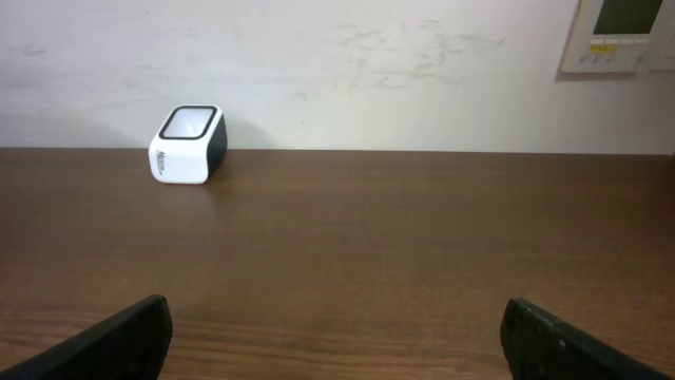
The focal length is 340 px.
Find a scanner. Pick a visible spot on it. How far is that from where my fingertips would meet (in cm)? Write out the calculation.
Where the fingertips would meet: pixel (333, 314), depth ≈ 9.5 cm
Scanner: pixel (189, 143), depth ≈ 50.3 cm
Ahead = object depth - fingertip depth = 50.3 - 9.5 = 40.8 cm
Right of the fingertips ≈ -21.3 cm
Down from the fingertips ≈ -10.2 cm
Total distance = √(ahead² + right² + down²) = √(40.8² + (-21.3)² + (-10.2)²) = 47.1 cm
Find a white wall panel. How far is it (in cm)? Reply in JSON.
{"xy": [619, 34], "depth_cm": 51.9}
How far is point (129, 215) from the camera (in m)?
0.446
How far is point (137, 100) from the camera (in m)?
0.611
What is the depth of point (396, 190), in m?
0.500
